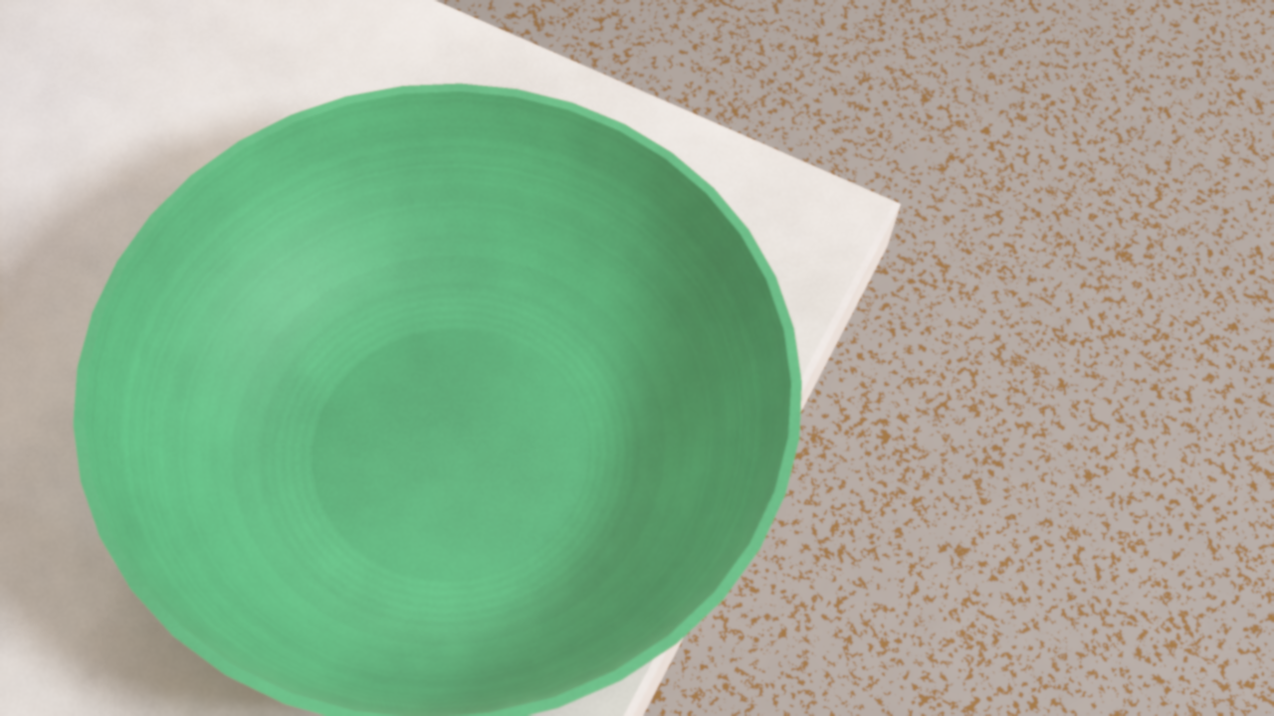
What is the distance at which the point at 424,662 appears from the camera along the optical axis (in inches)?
18.44

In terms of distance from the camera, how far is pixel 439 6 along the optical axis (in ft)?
1.948

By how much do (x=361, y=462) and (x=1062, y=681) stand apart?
1.008m

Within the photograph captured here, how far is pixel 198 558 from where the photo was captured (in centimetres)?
47.1

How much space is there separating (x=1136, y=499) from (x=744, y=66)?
1.792 feet

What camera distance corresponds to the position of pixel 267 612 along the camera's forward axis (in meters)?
0.470

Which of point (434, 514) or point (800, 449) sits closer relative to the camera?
point (434, 514)

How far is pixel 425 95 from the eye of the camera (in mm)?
514

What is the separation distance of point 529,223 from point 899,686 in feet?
3.082

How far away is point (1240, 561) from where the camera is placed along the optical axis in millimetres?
1451

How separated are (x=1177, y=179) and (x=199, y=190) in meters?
1.302

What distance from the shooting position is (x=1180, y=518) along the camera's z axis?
4.815 ft

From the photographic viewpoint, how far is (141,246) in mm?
485

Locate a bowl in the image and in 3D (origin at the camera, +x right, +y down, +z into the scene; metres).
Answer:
[437, 404], at (-0.059, 0.014, 0.518)

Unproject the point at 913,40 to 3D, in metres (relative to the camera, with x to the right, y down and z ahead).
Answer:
(0.268, -0.308, 1.695)

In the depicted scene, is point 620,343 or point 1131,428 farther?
point 1131,428

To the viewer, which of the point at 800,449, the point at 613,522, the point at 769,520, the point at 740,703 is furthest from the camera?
the point at 800,449

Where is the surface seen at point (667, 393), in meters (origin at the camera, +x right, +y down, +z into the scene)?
(0.009, 0.010, 0.513)
